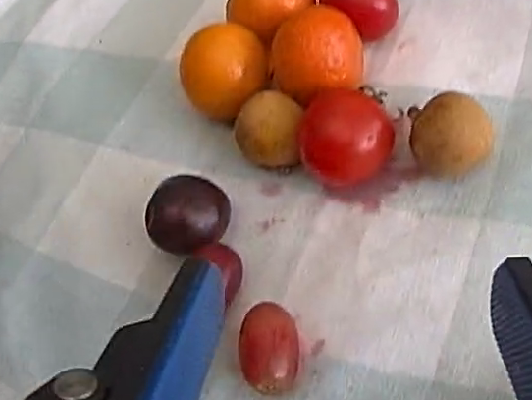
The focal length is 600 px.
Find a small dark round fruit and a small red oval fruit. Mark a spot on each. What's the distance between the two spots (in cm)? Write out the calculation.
Small dark round fruit: pixel (189, 208), depth ≈ 18.9 cm
Small red oval fruit: pixel (271, 342), depth ≈ 16.1 cm
Offset in the image plane ≈ 4.5 cm
Depth offset = 18.9 - 16.1 = 2.8 cm
Distance = sqrt(offset in the image plane^2 + depth offset^2) = sqrt(4.5^2 + 2.8^2) = 5.3 cm
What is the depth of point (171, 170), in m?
0.229
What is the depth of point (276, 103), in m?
0.210
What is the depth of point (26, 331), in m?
0.188
